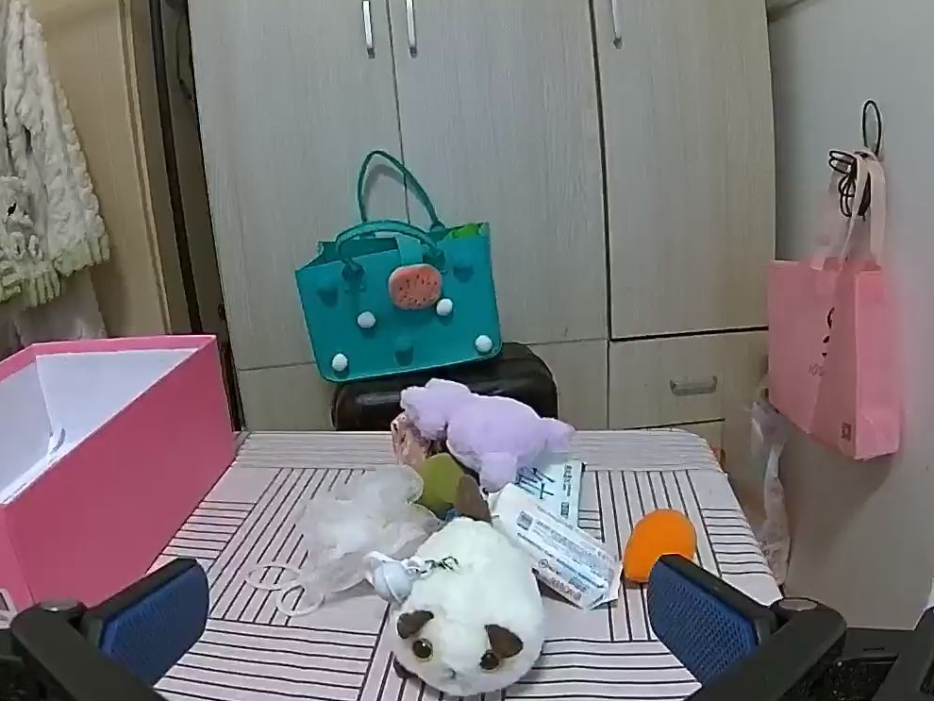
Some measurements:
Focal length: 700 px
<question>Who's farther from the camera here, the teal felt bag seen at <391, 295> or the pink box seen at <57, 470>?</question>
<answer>the teal felt bag</answer>
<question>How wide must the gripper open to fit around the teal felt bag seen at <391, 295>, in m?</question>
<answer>roughly 0.299 meters</answer>
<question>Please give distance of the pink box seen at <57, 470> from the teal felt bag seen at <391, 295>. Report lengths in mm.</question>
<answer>roughly 739 millimeters</answer>
